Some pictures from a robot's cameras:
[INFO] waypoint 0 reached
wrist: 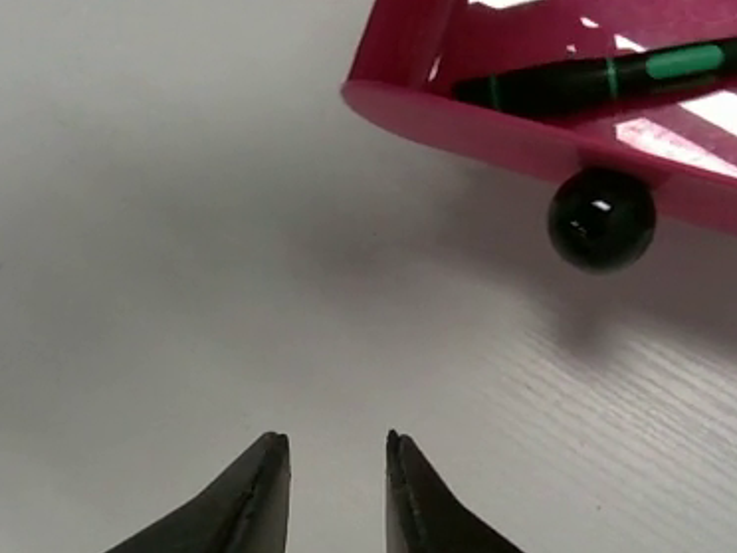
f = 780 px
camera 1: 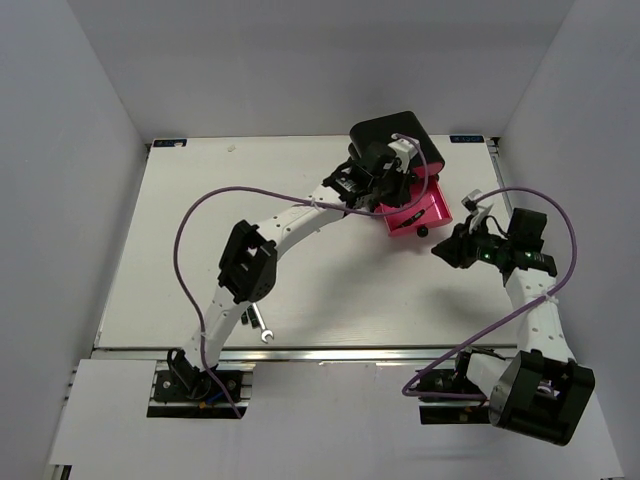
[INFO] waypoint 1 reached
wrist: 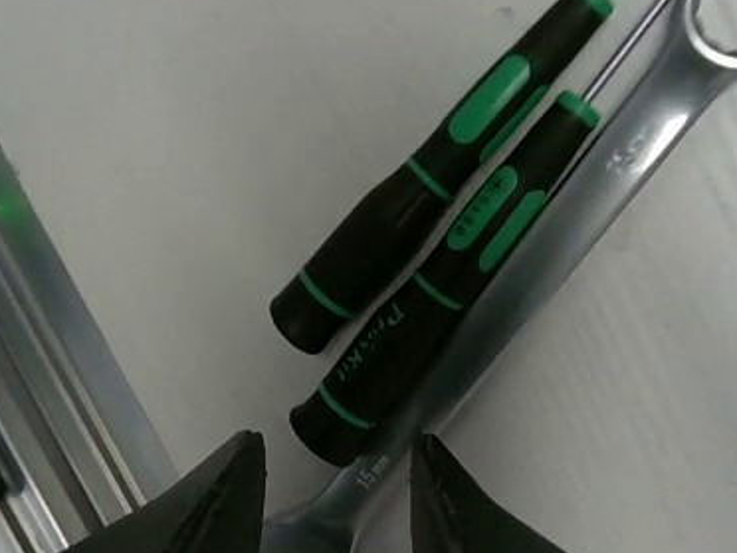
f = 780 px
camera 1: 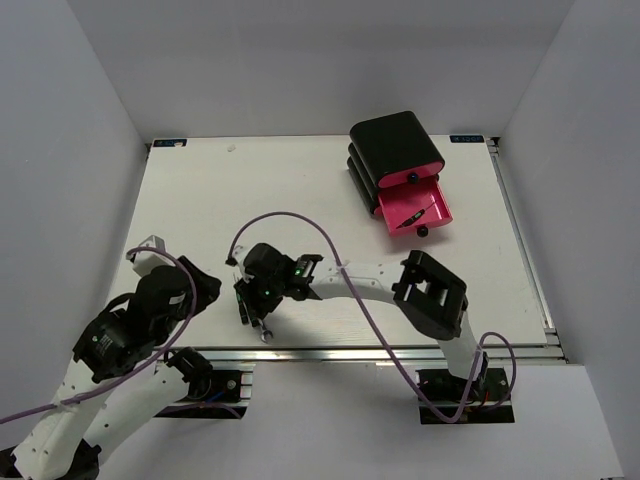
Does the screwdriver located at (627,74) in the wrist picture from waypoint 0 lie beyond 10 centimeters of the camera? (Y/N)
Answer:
Y
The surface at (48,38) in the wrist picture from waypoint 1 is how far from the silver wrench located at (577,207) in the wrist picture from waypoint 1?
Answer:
Approximately 14.4 centimeters
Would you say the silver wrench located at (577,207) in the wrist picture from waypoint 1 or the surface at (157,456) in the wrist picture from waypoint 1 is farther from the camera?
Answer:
The surface at (157,456) in the wrist picture from waypoint 1
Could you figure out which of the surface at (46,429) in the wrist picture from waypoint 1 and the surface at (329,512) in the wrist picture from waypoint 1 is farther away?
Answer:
The surface at (46,429) in the wrist picture from waypoint 1
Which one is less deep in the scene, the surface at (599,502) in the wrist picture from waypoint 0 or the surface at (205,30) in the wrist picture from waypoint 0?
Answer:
The surface at (599,502) in the wrist picture from waypoint 0
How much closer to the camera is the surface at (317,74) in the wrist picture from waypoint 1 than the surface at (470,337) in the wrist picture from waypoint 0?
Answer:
11.2 centimeters
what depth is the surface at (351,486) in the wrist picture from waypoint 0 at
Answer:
Approximately 29.4 centimeters
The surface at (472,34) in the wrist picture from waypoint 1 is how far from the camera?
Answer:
Approximately 17.6 centimeters
